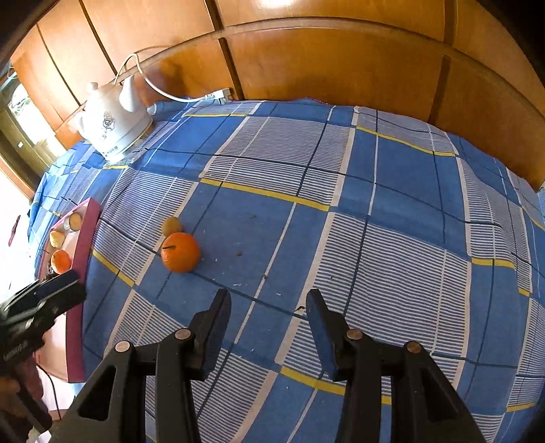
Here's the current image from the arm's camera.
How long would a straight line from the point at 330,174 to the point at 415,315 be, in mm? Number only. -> 173
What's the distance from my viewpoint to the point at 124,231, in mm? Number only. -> 241
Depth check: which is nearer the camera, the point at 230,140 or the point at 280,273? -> point at 280,273
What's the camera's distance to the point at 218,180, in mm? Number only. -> 253
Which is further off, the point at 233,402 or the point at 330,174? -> point at 330,174
